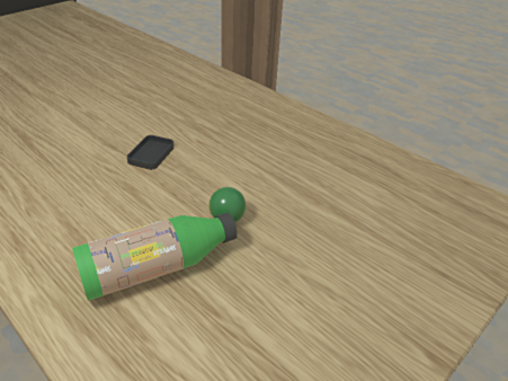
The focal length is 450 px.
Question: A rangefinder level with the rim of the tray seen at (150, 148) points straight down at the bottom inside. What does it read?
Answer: Roughly 0.8cm.

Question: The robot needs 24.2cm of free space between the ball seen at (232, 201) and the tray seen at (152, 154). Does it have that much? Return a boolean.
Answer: False

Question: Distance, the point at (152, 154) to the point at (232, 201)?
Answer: Roughly 18.3cm.

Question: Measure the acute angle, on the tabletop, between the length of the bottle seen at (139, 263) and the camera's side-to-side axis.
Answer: Roughly 28 degrees.

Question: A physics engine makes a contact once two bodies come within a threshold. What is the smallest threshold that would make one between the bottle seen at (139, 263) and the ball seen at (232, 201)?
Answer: Roughly 0.5cm.

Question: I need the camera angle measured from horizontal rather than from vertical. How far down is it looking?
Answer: Roughly 39 degrees.

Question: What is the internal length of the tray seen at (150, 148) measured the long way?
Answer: Roughly 6.1cm.

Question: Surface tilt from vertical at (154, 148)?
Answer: Roughly 89 degrees.

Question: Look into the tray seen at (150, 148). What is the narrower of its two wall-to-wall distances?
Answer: Roughly 4.1cm.

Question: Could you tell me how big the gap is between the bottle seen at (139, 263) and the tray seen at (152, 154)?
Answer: Roughly 14.3cm.

